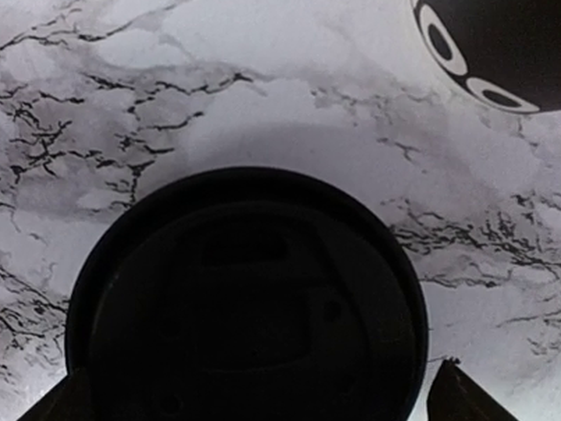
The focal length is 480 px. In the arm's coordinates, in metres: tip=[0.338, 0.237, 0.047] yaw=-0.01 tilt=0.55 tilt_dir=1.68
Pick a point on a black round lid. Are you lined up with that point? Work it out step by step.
Black round lid: pixel (248, 314)
Going straight down, the gripper lands at: (262, 400)
Gap right in the picture ≈ -0.002 m
Gap up in the picture ≈ 0.020 m
Picture right, in the arm's axes = (cos(yaw), sin(yaw)) = (cos(-0.01), sin(-0.01)) = (1.000, -0.010)
Picture up, in the arm's axes = (-sin(yaw), cos(yaw)) = (0.010, 1.000)
Move = gap right * picture right + gap up * picture up = -0.002 * (1.000, -0.010) + 0.020 * (0.010, 1.000) = (-0.002, 0.020) m
Target = tip + move = (0.338, 0.237) + (-0.002, 0.020) = (0.336, 0.257) m
Length of the move = sqrt((-0.002)^2 + 0.020^2) = 0.02010 m
Lined up (within 0.02 m)? 0.02010 >= 0.02, so no
